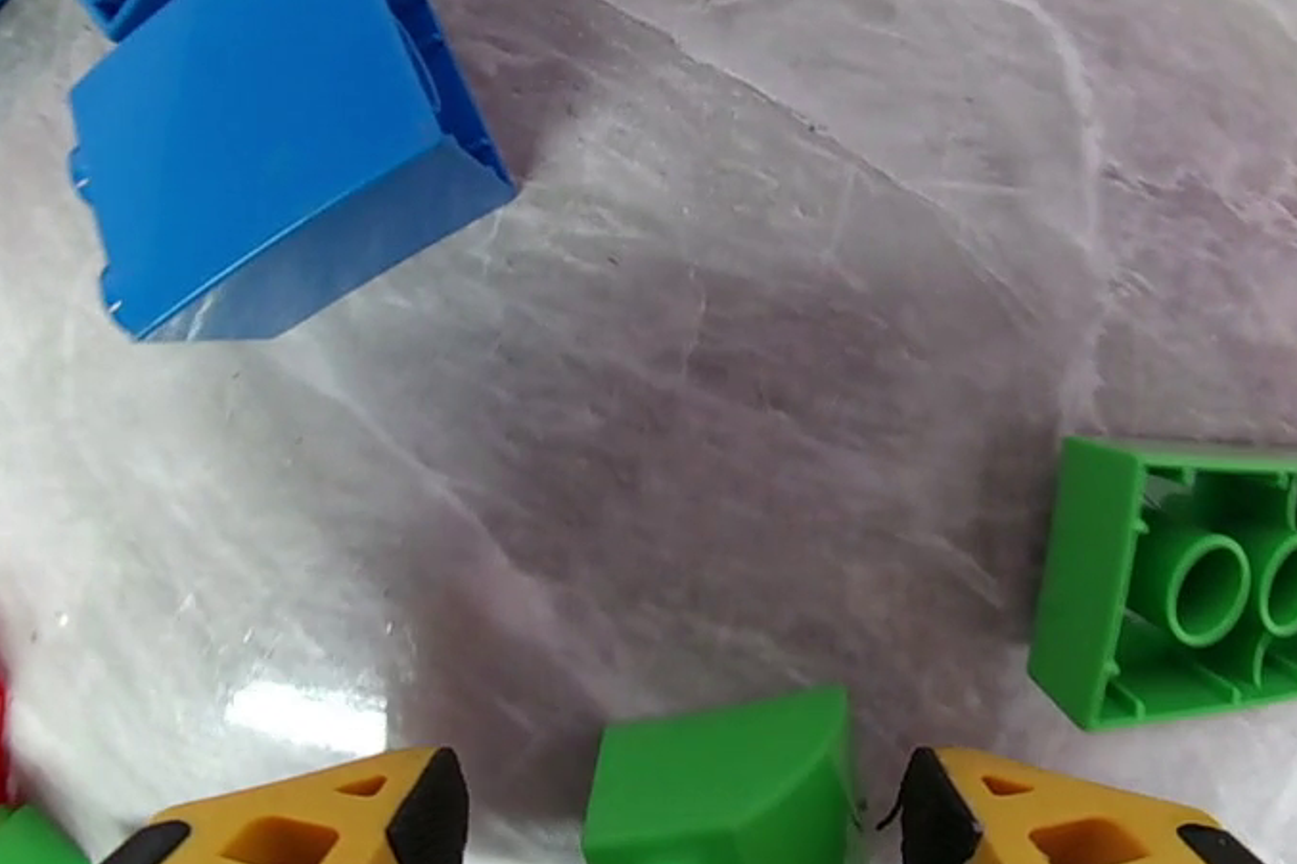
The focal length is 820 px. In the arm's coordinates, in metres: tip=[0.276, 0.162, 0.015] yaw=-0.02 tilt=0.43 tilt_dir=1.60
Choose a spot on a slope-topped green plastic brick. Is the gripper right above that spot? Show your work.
Slope-topped green plastic brick: pixel (1217, 579)
Where the gripper would land: (693, 790)
Gap right in the image ≈ 0.062 m
Gap up in the image ≈ 0.026 m
Image right, in the arm's axes = (cos(yaw), sin(yaw)) = (cos(-0.02), sin(-0.02)) = (1.000, -0.020)
Image up, in the arm's axes = (-sin(yaw), cos(yaw)) = (0.020, 1.000)
Move = gap right * image right + gap up * image up = 0.062 * (1.000, -0.020) + 0.026 * (0.020, 1.000) = (0.063, 0.025) m
Target = tip + move = (0.276, 0.162) + (0.063, 0.025) = (0.339, 0.187) m
Length of the move = sqrt(0.063^2 + 0.025^2) = 0.068 m
Lined up (within 0.02 m)? 0.068 >= 0.02, so no
